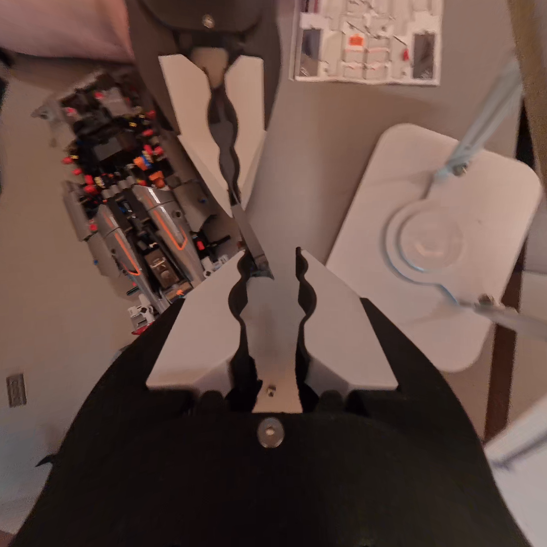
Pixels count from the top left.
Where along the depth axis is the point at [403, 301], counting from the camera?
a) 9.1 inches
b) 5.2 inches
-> a
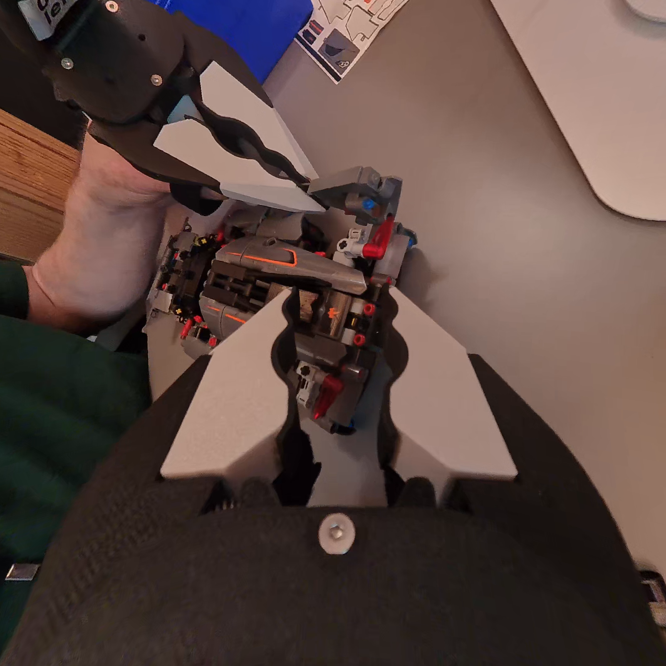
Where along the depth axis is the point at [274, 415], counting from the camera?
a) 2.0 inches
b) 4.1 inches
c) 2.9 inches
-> c
